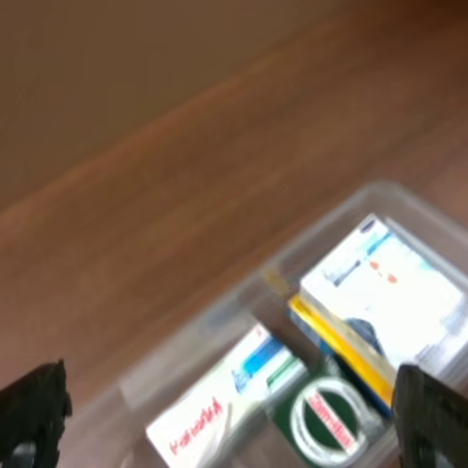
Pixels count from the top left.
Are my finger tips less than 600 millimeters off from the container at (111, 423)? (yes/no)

Yes

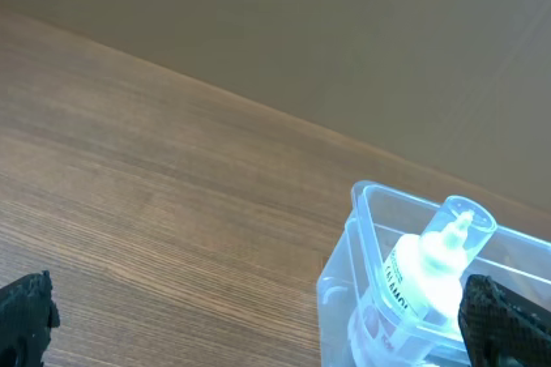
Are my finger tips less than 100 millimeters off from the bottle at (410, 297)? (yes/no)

No

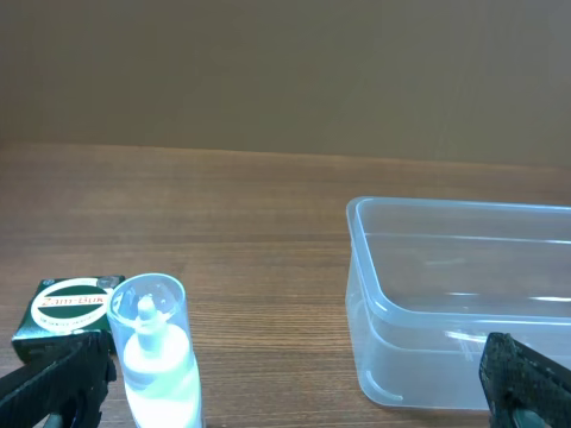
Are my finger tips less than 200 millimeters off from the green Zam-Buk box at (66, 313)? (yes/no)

No

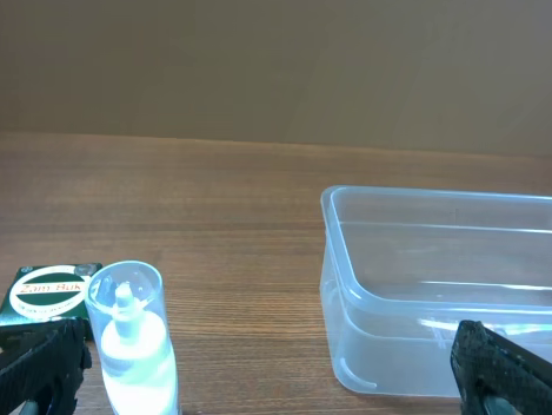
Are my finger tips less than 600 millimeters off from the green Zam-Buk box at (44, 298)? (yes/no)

Yes

